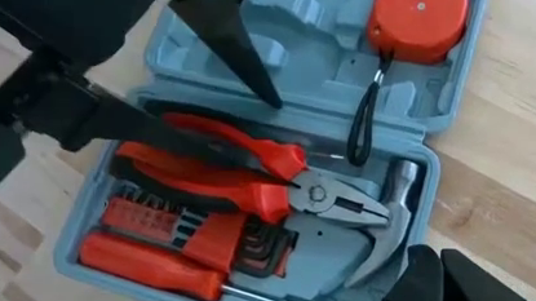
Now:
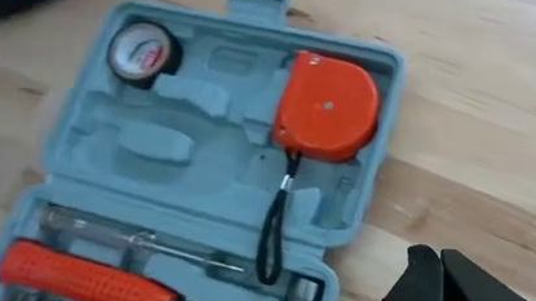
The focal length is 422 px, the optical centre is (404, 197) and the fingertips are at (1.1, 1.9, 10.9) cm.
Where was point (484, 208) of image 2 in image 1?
[529, 215]
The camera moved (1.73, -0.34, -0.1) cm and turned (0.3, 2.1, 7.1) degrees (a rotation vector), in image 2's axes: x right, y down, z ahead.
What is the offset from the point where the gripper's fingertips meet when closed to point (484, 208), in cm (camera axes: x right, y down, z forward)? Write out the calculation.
In image 1: (529, 215)
Lens distortion: small
With the camera's turn undone = (529, 215) rotated by (-0.3, -2.1, -7.1) degrees = (514, 203)
Parallax in x = 514 − 484 = 30 px
Pixels from centre = 514 − 404 = 110 px
Depth = (focal length × move right − pixels from centre × move ahead) / parallax = (422 × 1.73 − 110 × (-0.1)) / 30 = (730.06 − (-11)) / 30 = 741.06 / 30 = 24.7 cm
Right of the camera = (x − centre x) × depth / focal length = (484 − 404) × 24.7 / 422 = 4.7 cm
Down from the camera = (y − centre y) × depth / focal length = (208 − 197) × 24.7 / 422 = 0.6 cm
Offset = (right, down, depth) − fingertips = (4.7, 0.6, 24.7) − (1.1, 1.9, 10.9) = (3.6, -1.3, 13.8) cm
Between the fingers? no
